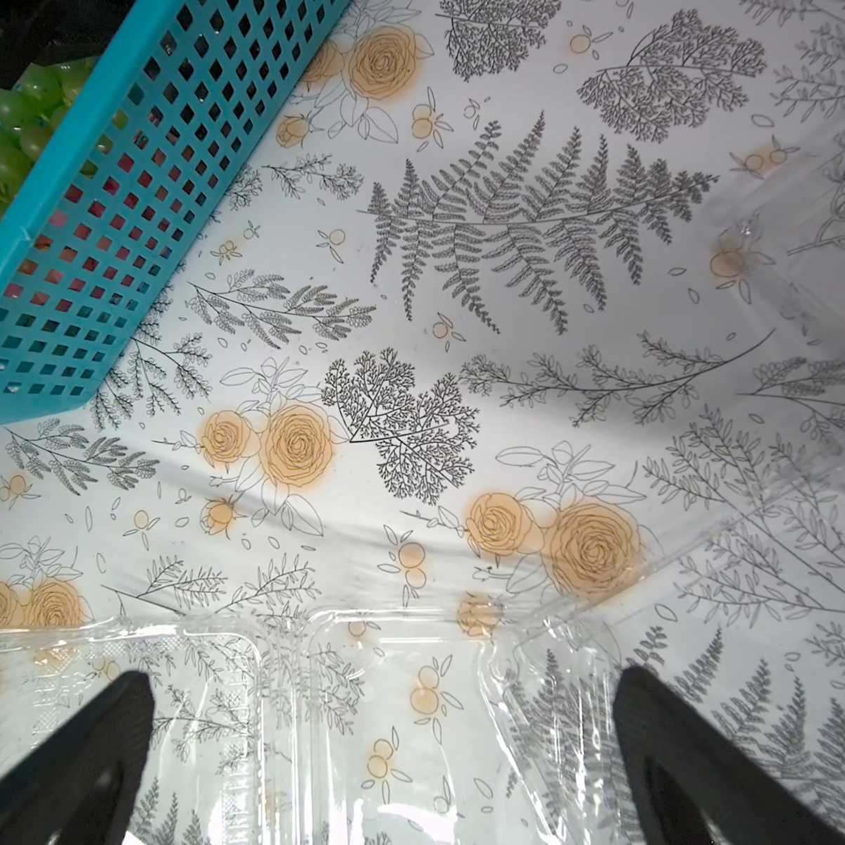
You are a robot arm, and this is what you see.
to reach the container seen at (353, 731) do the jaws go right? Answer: No
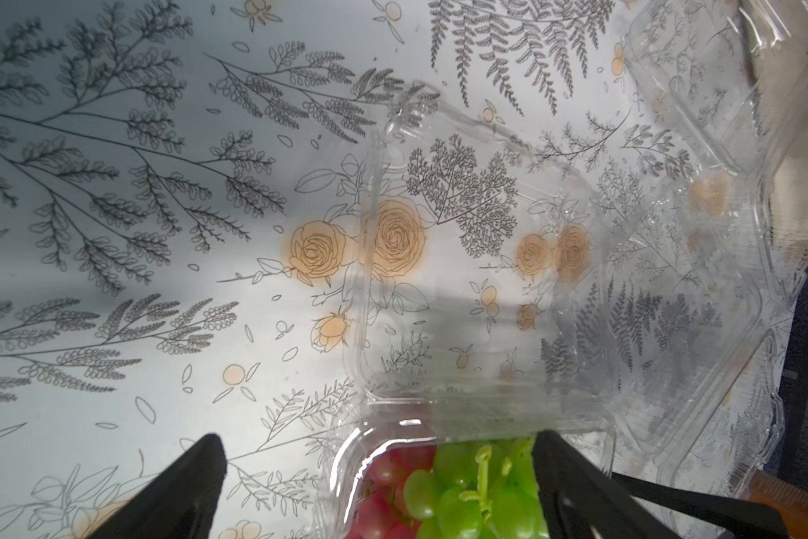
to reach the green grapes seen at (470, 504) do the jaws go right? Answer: Yes
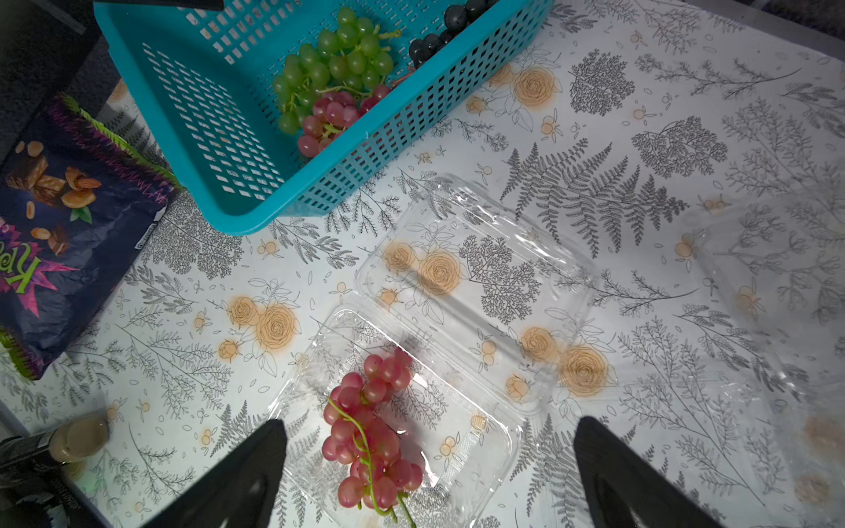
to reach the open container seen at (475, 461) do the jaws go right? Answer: Yes
